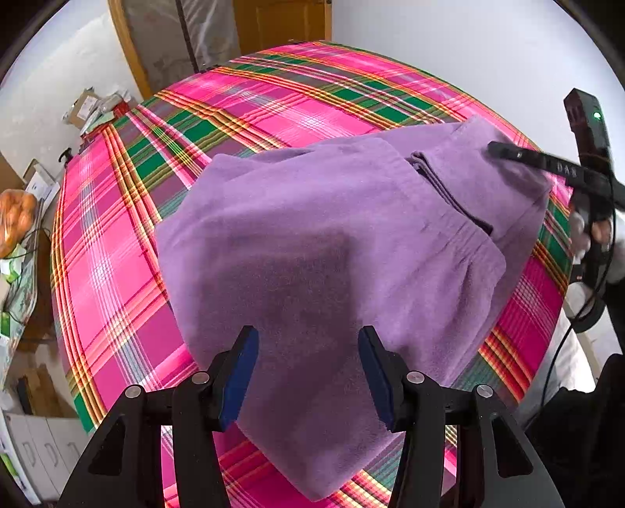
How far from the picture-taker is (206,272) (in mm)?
144

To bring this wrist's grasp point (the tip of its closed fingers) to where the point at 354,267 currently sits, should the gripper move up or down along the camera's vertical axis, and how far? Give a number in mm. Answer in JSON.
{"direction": "up", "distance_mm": 35}

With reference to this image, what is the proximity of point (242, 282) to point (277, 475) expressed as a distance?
4.98 inches

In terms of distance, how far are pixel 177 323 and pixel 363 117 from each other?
0.288 meters

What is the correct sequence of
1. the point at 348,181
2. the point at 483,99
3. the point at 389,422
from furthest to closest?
the point at 483,99 → the point at 348,181 → the point at 389,422

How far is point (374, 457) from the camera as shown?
10.1 centimetres

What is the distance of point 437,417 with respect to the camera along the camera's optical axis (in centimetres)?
5.5

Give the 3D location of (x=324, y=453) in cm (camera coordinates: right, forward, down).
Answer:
(0.7, 10.3, 10.1)

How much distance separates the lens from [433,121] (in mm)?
248

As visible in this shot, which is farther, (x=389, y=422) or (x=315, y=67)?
(x=315, y=67)

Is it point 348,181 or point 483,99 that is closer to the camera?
point 348,181

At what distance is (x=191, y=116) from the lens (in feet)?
0.876

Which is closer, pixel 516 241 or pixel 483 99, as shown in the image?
pixel 516 241

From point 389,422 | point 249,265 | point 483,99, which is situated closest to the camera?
point 389,422

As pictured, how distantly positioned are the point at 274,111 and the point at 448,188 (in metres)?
0.225

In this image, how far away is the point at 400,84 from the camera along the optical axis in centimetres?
30.1

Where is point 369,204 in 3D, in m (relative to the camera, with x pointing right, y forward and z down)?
(0.039, 0.157, -0.044)

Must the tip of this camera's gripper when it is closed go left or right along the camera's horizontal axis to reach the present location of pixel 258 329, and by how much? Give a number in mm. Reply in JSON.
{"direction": "left", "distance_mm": 30}

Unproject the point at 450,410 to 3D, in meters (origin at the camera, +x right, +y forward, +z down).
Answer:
(0.048, 0.062, 0.049)

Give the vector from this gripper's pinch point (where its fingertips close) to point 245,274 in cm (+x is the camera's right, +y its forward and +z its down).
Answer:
(-4.0, 1.0, -3.2)

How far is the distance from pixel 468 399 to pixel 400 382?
0.029 m

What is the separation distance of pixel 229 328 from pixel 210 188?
10.6 centimetres

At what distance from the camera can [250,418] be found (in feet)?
0.373

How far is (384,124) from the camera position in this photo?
23.9cm

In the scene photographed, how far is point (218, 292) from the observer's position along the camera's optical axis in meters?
0.139

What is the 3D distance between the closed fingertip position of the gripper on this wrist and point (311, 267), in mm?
37

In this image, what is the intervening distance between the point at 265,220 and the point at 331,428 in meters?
0.129
